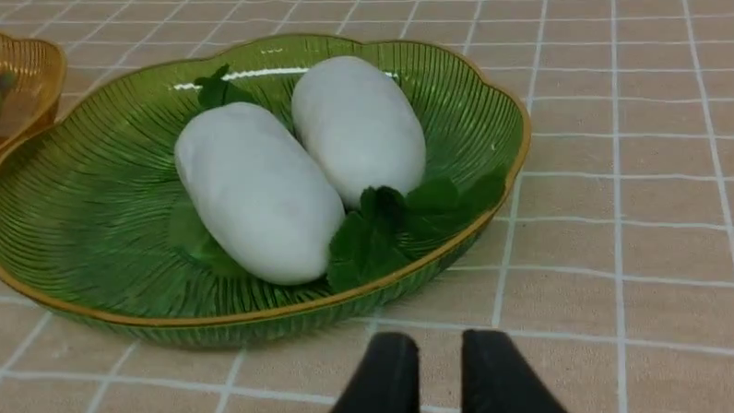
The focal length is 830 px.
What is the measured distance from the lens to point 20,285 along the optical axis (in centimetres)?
33.1

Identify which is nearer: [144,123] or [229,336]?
[229,336]

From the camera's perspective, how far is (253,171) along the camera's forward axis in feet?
1.170

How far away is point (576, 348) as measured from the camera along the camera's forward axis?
1.055 ft

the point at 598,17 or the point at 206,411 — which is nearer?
the point at 206,411

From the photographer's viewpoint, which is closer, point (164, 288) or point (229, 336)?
point (229, 336)

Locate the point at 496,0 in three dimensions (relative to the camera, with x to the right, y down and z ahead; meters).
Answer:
(0.097, -0.154, 0.616)

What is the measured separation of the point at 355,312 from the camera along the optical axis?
0.324 m

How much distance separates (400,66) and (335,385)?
0.212 meters

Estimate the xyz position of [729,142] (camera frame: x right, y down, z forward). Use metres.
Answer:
(0.190, -0.033, 0.429)

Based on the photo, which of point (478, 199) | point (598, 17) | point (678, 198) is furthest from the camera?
point (598, 17)

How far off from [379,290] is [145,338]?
0.347ft

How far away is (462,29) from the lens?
580 mm

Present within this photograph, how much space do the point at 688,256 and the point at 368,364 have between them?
0.291 m

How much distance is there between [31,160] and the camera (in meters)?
0.423

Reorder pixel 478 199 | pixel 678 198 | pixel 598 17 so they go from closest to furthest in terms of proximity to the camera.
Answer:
pixel 478 199 < pixel 678 198 < pixel 598 17

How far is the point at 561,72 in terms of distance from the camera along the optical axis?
1.677ft

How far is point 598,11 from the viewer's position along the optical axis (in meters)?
0.581

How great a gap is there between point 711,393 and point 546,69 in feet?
0.875

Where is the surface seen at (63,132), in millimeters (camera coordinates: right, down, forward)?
(-157, -39, 442)

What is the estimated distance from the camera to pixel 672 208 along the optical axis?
15.24 inches

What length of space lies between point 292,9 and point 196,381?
14.91 inches

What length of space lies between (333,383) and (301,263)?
0.051 metres
